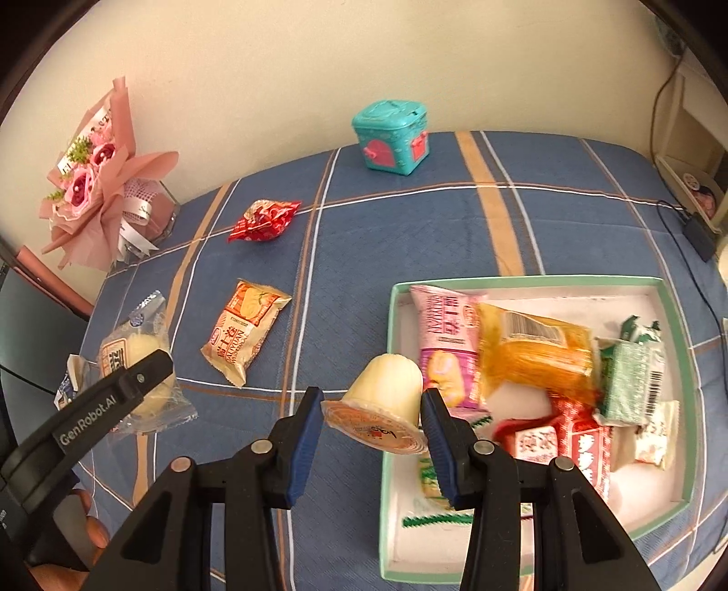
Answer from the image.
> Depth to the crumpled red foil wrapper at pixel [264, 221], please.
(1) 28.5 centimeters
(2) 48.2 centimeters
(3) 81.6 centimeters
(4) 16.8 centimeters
(1)
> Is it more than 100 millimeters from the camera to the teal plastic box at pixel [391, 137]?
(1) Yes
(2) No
(1)
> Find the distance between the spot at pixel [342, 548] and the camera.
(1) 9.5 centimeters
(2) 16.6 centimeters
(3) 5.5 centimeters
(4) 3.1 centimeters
(2)
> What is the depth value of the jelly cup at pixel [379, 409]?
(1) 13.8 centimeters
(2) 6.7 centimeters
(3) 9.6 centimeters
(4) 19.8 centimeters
(3)
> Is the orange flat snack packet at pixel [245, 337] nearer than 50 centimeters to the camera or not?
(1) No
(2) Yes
(2)
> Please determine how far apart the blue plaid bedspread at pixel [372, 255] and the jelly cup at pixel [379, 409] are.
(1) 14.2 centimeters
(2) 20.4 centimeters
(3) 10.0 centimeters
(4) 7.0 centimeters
(2)
